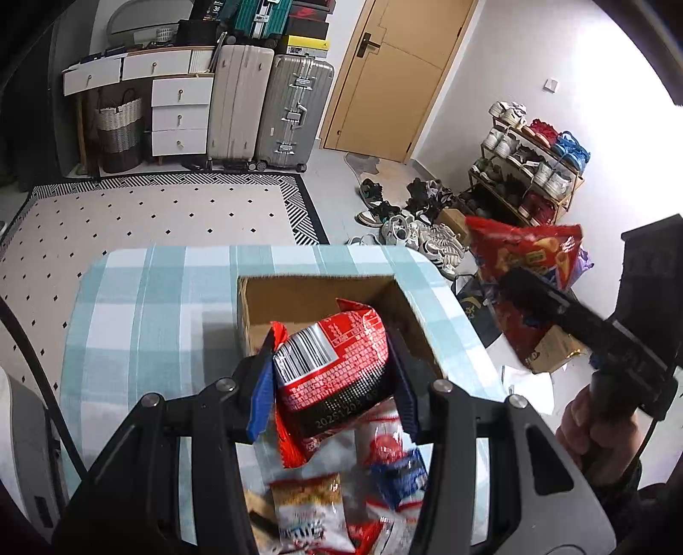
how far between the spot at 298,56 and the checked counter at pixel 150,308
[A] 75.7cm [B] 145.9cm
[B]
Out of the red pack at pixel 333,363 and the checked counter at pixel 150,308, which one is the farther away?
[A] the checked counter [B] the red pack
[A]
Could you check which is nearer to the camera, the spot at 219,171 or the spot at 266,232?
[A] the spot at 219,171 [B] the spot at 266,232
[B]
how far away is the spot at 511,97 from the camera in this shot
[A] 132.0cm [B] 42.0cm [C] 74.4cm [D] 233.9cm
[A]
